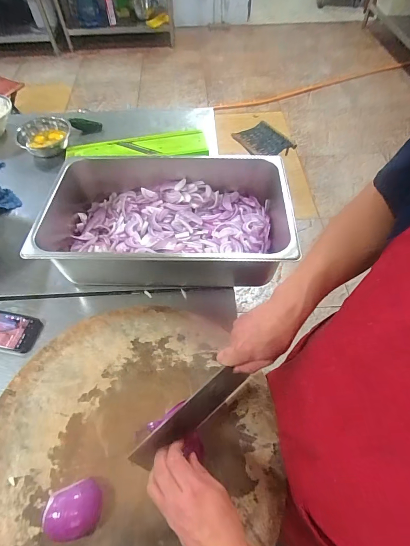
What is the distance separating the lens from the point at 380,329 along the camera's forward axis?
10.29 inches

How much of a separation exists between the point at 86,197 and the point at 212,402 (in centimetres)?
64.2

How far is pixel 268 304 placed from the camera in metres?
0.455

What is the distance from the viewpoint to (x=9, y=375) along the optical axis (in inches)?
24.30

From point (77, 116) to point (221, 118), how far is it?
1596 millimetres

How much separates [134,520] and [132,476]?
0.171ft

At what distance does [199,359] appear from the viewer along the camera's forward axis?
54.8cm

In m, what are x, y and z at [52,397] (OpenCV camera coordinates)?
(-0.253, 0.206, 0.516)

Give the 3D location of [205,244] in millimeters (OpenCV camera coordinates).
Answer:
(2, -67, 715)

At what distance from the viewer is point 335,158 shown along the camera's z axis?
215.1cm

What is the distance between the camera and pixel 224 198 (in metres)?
0.791

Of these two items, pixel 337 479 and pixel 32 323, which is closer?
pixel 337 479

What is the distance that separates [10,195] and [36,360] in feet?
1.948

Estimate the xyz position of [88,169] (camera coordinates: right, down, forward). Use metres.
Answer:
(-0.295, -0.264, 0.787)

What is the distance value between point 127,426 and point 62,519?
132 millimetres

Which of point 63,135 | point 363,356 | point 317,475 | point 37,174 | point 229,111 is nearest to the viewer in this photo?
point 363,356

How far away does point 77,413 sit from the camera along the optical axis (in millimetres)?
504

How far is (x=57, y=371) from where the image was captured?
542mm

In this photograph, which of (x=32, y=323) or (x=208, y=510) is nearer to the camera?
(x=208, y=510)

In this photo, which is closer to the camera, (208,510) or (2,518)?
(208,510)

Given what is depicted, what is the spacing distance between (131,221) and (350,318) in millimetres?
589

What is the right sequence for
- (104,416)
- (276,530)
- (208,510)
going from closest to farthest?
(208,510) → (276,530) → (104,416)

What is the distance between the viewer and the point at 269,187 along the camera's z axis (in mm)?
807
